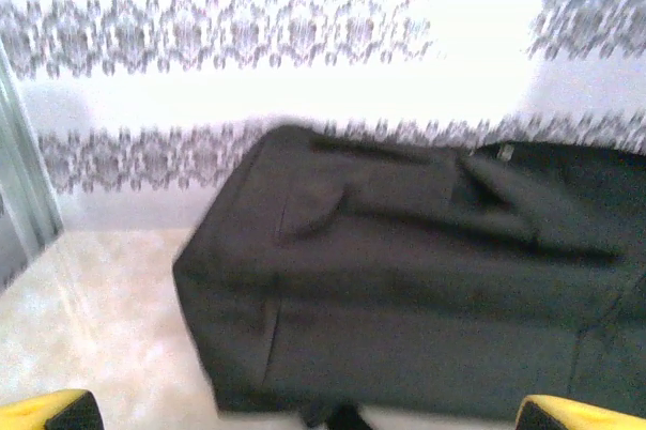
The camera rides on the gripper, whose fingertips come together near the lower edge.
The lateral correction needed for the black bag at [442, 280] is to the right.
Measured along the approach axis, the fingertips are short of the black bag at [442, 280] by 11.4 centimeters.
